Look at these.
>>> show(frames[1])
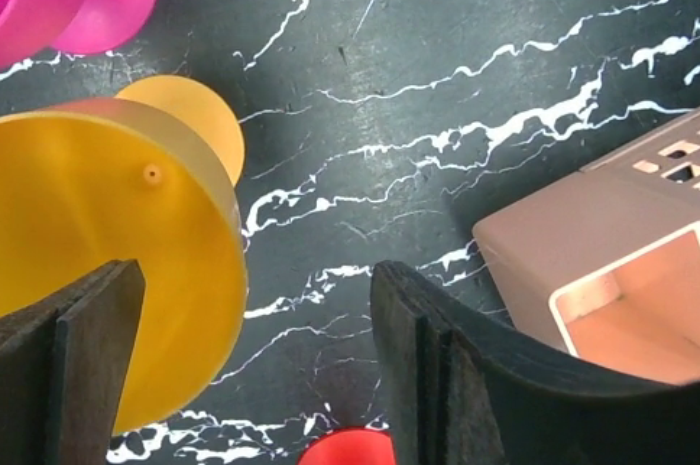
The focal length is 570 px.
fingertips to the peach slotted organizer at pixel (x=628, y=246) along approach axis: 45 millimetres
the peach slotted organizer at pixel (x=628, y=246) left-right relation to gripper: Right
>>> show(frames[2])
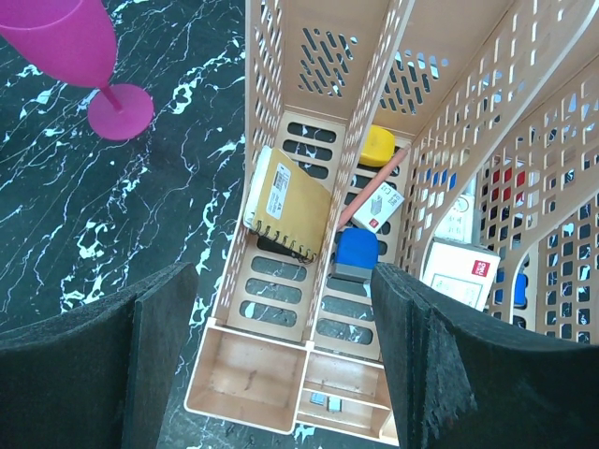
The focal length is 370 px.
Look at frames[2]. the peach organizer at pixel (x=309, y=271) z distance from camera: 388 millimetres
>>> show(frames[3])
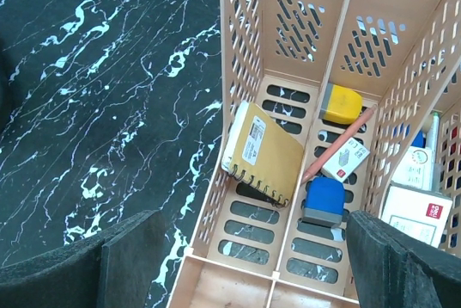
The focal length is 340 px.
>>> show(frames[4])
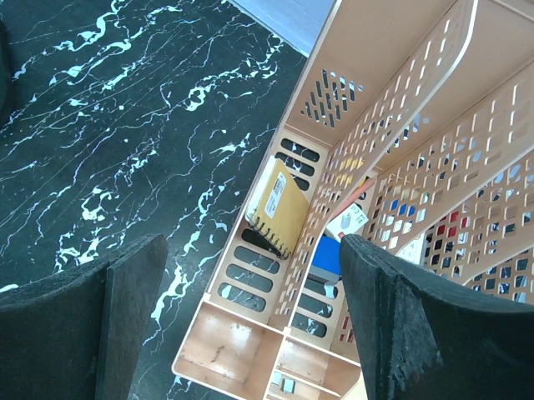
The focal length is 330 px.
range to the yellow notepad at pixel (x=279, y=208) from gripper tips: 215 millimetres
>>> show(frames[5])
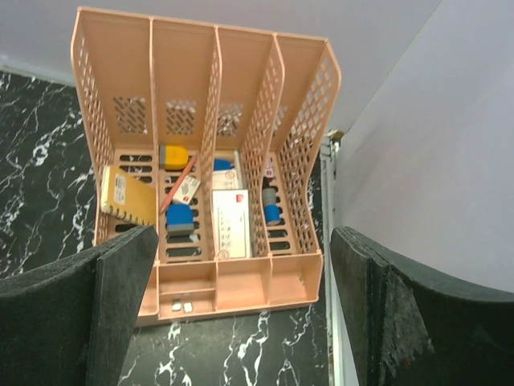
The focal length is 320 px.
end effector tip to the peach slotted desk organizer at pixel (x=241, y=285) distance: 373 millimetres
